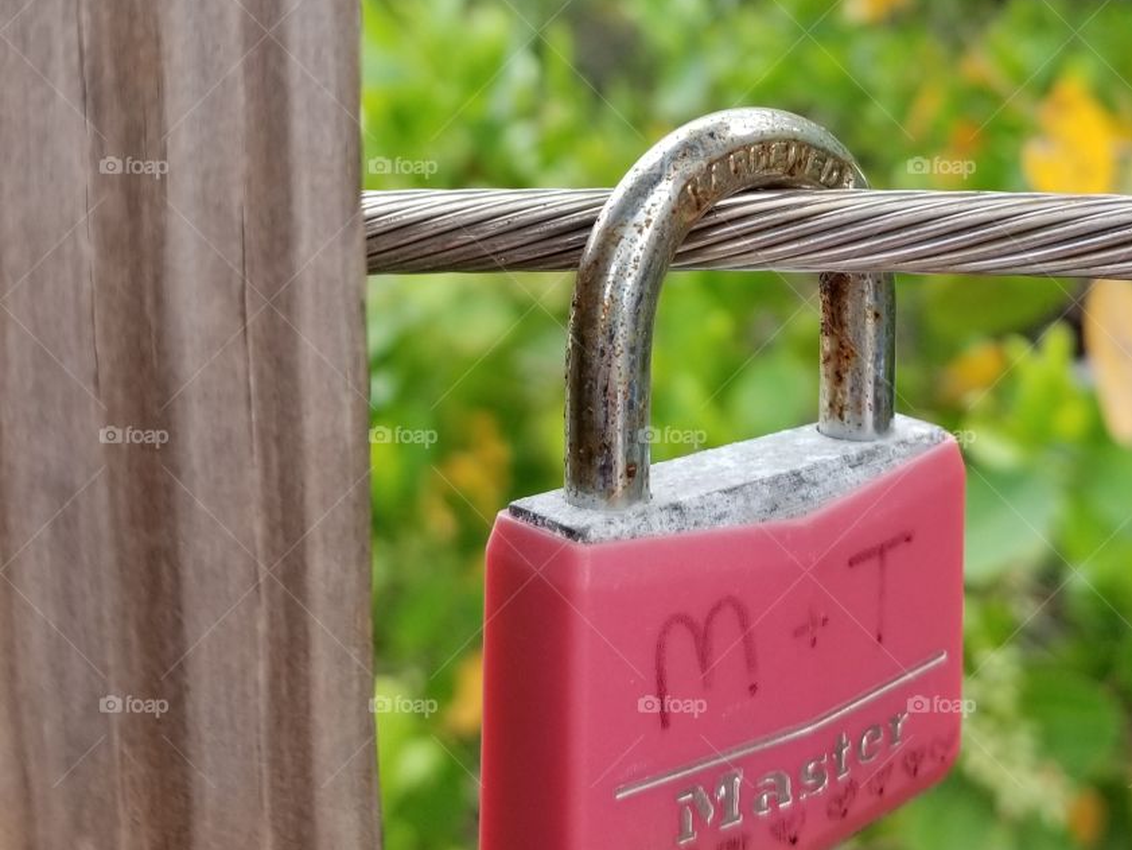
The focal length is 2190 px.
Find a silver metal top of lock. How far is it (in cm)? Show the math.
Location: (742, 482)
Edges: (514, 513), (950, 439)
Size in the image = sqrt((950 - 514)^2 + (513 - 439)^2) = 442 px
Real size: about 3.6 cm
Depth = focal length * real size / size in the image = 2190 * 3.6 / 442 = 17.8 cm
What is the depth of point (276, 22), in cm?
15.5
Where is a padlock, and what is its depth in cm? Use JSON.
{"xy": [716, 594], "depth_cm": 17.5}
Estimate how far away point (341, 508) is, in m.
0.16
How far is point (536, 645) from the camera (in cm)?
16.9
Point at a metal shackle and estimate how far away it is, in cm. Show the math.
Location: (646, 263)
Edges: (566, 496), (827, 132)
Size in the image = sqrt((827 - 566)^2 + (496 - 132)^2) = 448 px
Real size: about 3.6 cm
Depth = focal length * real size / size in the image = 2190 * 3.6 / 448 = 17.6 cm
